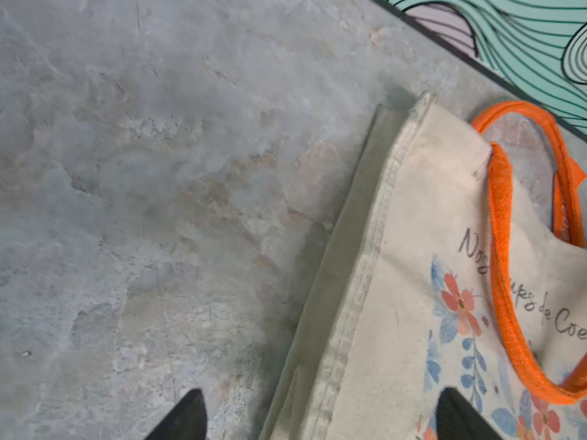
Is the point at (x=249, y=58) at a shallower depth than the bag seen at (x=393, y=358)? no
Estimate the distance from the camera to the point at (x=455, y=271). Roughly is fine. ~243 mm
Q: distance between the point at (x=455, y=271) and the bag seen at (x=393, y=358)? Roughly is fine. ~90 mm
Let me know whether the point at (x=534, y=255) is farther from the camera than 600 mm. no
